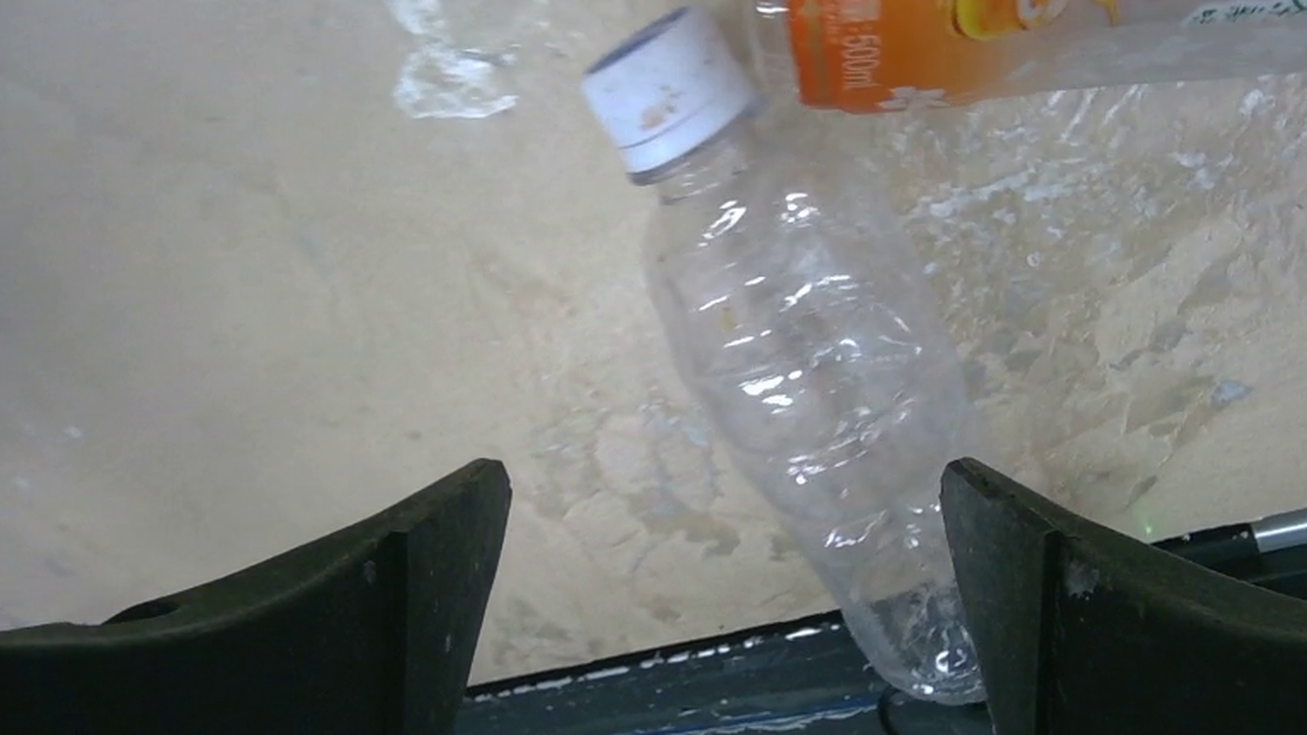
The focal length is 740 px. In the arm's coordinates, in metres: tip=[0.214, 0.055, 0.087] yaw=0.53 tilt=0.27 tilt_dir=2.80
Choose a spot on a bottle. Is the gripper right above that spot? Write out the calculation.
Bottle: at (795, 301)
Spot straight below the gripper: (772, 288)
Error right in the image ≈ 0.006 m
Error up in the image ≈ -0.005 m
Image right, in the arm's axes = (cos(yaw), sin(yaw)) = (cos(0.53), sin(0.53)) = (0.863, 0.506)
Image up, in the arm's axes = (-sin(yaw), cos(yaw)) = (-0.506, 0.863)
Move = error right × image right + error up × image up = 0.006 × (0.863, 0.506) + (-0.005) × (-0.506, 0.863) = (0.008, -0.001) m
Goal = tip + move = (0.214, 0.055) + (0.008, -0.001) = (0.222, 0.054) m
Distance to move = √(0.008² + (-0.001)²) = 0.008 m
Lined up (within 0.02 m)? 0.008 < 0.02, so yes
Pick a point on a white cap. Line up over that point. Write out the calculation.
White cap: at (670, 88)
Spot straight below the gripper: (772, 288)
Error right in the image ≈ -0.017 m
Error up in the image ≈ 0.063 m
Image right, in the arm's axes = (cos(yaw), sin(yaw)) = (cos(0.53), sin(0.53)) = (0.863, 0.506)
Image up, in the arm's axes = (-sin(yaw), cos(yaw)) = (-0.506, 0.863)
Move = error right × image right + error up × image up = -0.017 × (0.863, 0.506) + 0.063 × (-0.506, 0.863) = (-0.047, 0.046) m
Goal = tip + move = (0.214, 0.055) + (-0.047, 0.046) = (0.167, 0.101) m
Distance to move = √((-0.047)² + 0.046²) = 0.066 m
Lined up already (within 0.02 m)? 0.066 ≥ 0.02, so no
